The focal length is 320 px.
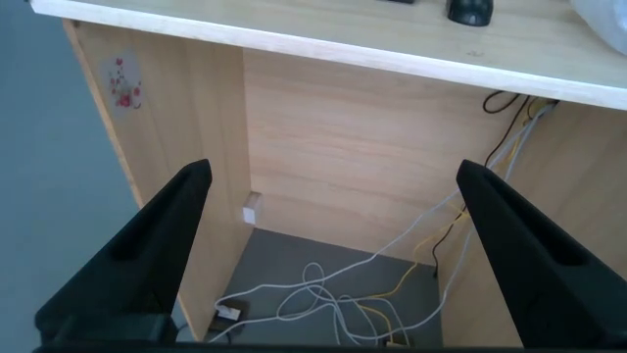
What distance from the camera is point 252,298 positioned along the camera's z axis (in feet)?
3.63

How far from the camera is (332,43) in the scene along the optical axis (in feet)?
0.95

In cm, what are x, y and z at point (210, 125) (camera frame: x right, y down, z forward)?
(-23.6, -12.0, 73.6)

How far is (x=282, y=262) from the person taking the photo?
120.3 cm

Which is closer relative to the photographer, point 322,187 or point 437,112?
point 437,112

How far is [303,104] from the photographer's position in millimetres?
895

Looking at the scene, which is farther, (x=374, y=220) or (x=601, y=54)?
(x=374, y=220)

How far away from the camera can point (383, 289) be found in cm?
114.6

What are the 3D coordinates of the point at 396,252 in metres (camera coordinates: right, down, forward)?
(0.310, 0.282, 1.224)

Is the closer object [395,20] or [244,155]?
[395,20]

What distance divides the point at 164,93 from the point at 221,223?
484 millimetres

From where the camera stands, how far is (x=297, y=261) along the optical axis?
120.8cm

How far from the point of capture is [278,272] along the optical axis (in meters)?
1.18

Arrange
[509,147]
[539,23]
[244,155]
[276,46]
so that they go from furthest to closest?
1. [244,155]
2. [509,147]
3. [539,23]
4. [276,46]

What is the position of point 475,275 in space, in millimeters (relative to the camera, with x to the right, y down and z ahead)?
(456, 275, 915)

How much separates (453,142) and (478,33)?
0.57 metres

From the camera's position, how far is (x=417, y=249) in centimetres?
118.1

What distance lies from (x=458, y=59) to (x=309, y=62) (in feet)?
1.90

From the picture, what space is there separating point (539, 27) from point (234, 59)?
0.62 m

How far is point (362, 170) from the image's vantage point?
3.303 feet

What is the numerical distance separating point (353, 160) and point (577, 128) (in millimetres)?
533

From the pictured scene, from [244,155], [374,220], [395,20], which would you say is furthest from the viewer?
[374,220]

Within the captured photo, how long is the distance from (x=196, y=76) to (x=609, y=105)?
61.7 centimetres
